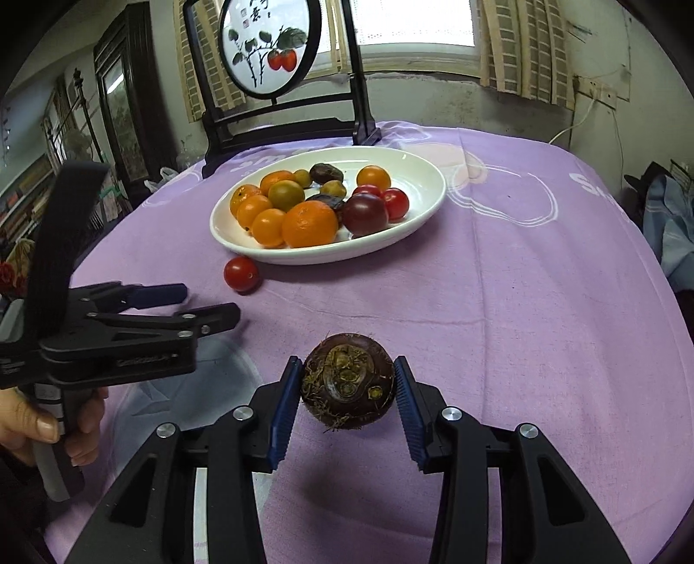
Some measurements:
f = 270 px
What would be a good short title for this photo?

Gripper at a purple-covered table

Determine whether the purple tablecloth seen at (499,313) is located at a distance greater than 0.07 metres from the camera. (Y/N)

Y

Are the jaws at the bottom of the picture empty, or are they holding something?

They are holding a round, dark brown item between their tips.

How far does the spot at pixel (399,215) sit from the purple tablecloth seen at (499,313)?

0.123 metres

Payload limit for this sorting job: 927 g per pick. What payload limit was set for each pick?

927 g

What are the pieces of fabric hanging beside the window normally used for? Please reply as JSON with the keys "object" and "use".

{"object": "curtains", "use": "blocking light and giving privacy"}

